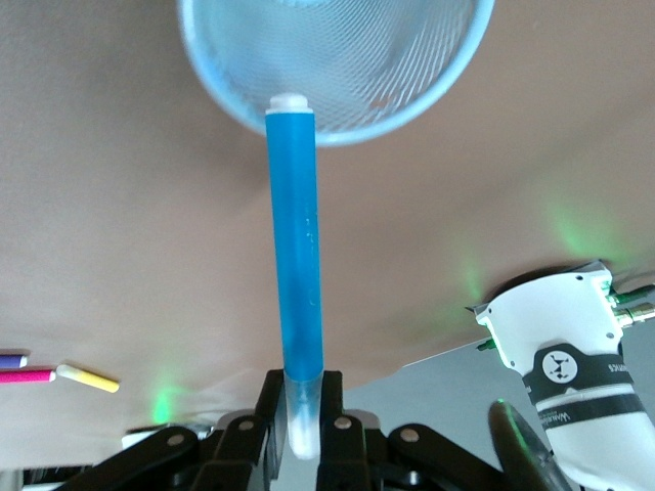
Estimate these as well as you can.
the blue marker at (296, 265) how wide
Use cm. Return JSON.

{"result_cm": 1.4}

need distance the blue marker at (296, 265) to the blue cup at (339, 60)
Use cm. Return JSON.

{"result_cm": 8.9}

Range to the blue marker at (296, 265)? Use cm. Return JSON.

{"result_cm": 12.7}

